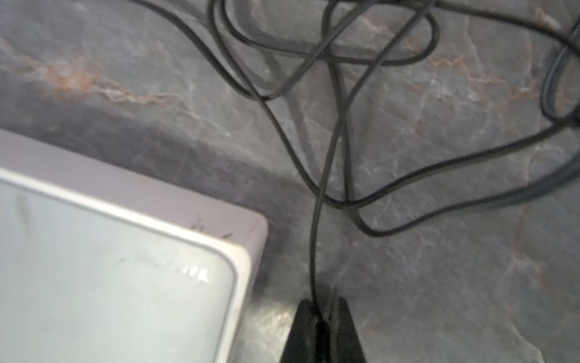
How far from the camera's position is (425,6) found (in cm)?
7.6

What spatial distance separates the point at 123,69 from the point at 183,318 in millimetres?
71

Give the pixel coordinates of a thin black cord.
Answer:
[393,188]

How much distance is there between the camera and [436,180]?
8.9 centimetres

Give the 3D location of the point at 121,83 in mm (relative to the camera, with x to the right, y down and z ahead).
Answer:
(-52, -29, 94)

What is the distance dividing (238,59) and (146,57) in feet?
0.094

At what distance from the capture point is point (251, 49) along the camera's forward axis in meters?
0.086

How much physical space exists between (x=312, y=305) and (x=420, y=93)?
71 mm

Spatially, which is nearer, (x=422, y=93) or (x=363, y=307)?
(x=422, y=93)

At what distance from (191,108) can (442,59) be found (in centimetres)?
7.8

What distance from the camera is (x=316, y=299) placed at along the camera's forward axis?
10.3 centimetres

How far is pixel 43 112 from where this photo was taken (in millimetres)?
100

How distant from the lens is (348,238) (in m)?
0.097

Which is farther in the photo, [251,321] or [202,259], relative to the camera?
[251,321]

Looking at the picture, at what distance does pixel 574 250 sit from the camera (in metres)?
0.088

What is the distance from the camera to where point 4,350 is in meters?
0.096

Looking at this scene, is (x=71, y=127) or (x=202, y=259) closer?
(x=202, y=259)

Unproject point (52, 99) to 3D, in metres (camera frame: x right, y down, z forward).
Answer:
(-0.075, -0.025, 0.099)
